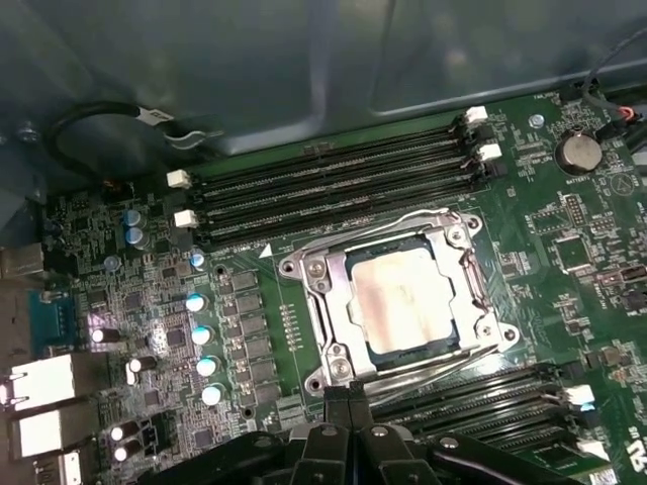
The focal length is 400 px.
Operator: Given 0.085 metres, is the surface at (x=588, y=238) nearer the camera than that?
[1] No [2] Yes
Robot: 1
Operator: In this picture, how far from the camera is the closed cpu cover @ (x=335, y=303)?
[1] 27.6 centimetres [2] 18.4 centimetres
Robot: 2
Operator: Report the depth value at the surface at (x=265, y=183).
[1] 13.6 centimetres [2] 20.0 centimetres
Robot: 2
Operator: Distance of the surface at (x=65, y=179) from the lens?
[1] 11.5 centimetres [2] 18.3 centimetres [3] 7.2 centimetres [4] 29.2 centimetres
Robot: 2
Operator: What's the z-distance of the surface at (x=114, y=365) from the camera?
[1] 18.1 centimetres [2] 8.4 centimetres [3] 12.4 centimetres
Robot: 1
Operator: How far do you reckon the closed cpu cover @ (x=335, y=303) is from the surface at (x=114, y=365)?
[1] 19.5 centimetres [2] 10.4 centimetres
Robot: 2
